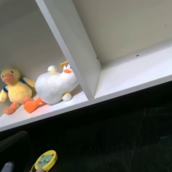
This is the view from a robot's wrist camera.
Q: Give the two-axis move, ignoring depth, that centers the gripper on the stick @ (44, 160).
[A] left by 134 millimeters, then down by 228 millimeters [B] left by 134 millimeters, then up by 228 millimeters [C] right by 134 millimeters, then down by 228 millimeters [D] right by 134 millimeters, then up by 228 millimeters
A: [A] left by 134 millimeters, then down by 228 millimeters
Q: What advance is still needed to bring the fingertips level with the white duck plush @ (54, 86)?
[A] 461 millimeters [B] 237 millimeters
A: [B] 237 millimeters
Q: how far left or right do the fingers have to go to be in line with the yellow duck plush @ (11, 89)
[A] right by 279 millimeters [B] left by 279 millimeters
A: [B] left by 279 millimeters
